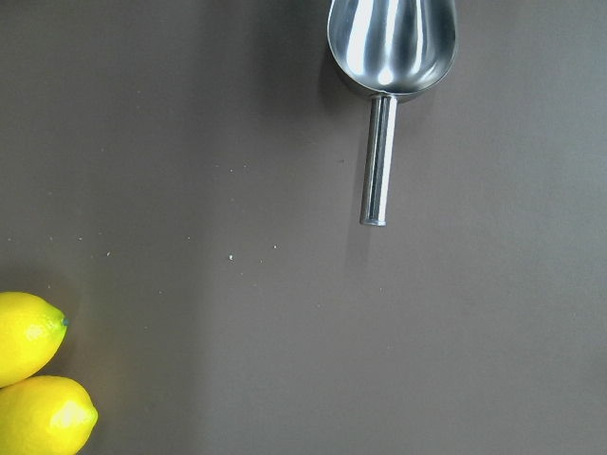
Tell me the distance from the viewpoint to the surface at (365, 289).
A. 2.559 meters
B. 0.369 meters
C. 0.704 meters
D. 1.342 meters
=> B
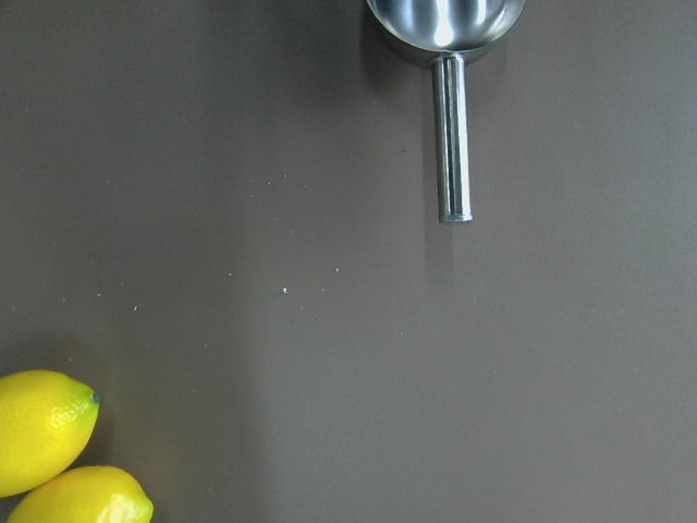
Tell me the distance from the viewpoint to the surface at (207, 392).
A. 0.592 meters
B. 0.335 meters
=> B
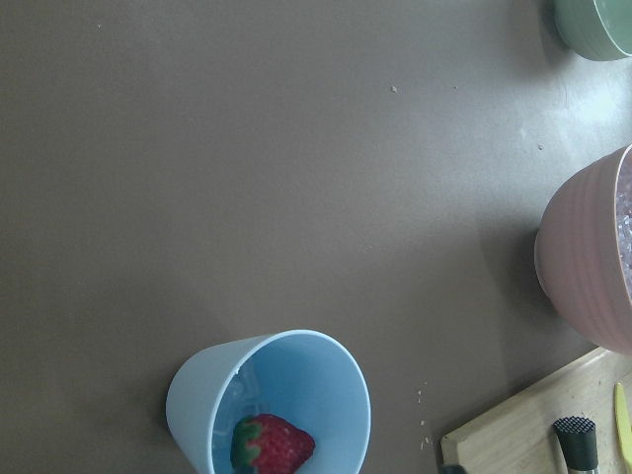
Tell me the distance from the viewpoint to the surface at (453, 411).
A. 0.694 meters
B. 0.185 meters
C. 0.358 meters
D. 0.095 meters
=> C
